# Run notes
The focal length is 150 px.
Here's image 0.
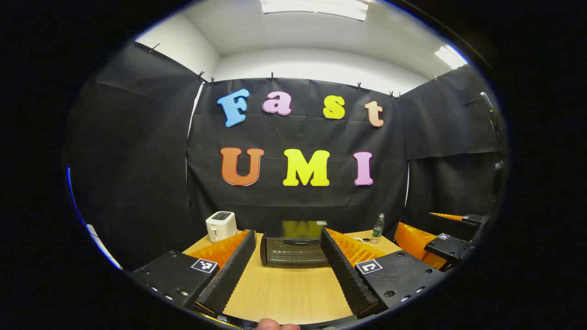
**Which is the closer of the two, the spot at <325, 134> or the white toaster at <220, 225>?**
the white toaster at <220, 225>

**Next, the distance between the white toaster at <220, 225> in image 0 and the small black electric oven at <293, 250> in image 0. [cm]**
36.7cm

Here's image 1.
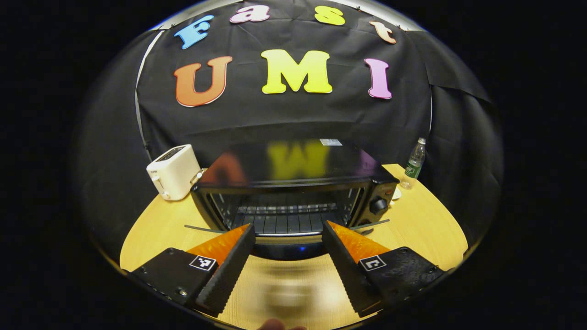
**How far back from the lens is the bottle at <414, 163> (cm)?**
34.8cm

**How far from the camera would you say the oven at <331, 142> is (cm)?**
30.5cm

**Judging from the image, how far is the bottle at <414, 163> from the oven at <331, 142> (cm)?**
31.2cm

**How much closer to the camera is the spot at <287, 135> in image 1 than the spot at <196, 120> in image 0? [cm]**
19.6cm

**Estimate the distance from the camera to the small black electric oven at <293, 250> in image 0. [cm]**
45.0cm

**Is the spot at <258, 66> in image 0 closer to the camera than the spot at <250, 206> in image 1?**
no

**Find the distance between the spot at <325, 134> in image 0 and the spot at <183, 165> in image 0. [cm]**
99.9cm

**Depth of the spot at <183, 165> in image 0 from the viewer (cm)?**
76.4cm

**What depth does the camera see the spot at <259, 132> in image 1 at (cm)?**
60.9cm

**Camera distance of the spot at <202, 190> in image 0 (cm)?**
84.4cm

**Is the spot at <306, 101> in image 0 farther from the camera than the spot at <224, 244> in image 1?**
yes

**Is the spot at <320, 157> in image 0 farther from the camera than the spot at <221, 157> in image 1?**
yes

